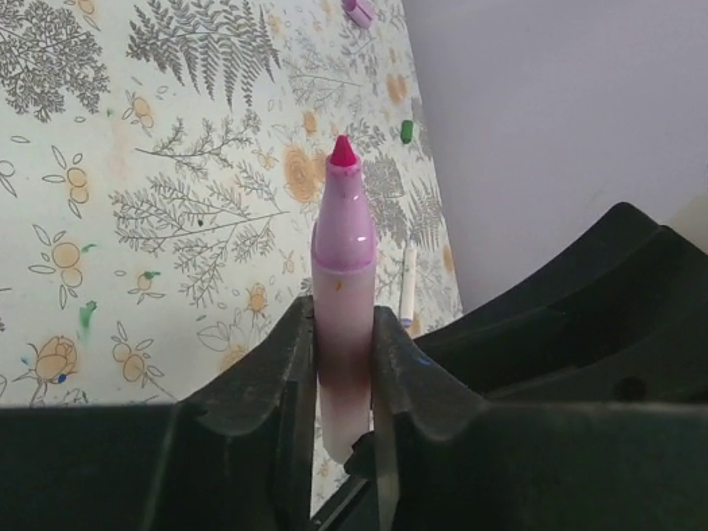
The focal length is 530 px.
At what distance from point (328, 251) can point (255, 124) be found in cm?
28.1

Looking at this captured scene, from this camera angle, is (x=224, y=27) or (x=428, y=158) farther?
(x=428, y=158)

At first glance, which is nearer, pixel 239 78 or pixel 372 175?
pixel 239 78

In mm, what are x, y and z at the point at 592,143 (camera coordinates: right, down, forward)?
(317, -162, 696)

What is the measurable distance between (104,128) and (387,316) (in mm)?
194

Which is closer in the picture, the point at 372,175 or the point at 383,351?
the point at 383,351

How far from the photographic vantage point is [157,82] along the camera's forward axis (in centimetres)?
28.7

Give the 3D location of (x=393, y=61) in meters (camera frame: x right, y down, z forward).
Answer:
(0.049, -0.255, 0.653)

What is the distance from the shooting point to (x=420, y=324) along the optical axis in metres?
0.597

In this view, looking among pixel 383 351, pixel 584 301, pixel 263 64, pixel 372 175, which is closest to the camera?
pixel 383 351

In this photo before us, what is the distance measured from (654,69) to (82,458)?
78.2 centimetres

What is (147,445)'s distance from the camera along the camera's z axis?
3.3 centimetres

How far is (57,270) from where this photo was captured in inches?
8.67

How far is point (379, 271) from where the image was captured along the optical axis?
1.694 ft

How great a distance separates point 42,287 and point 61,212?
0.113ft

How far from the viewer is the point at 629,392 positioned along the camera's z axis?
0.146m

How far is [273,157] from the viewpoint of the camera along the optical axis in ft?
1.249

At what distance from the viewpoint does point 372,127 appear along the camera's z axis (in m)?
0.558

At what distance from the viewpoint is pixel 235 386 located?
87mm

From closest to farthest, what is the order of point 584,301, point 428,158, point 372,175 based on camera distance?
point 584,301 < point 372,175 < point 428,158

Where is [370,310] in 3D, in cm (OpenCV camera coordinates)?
(0.4, 1.0, 12.4)

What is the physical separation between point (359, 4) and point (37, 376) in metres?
0.479

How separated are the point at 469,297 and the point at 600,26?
0.403 metres
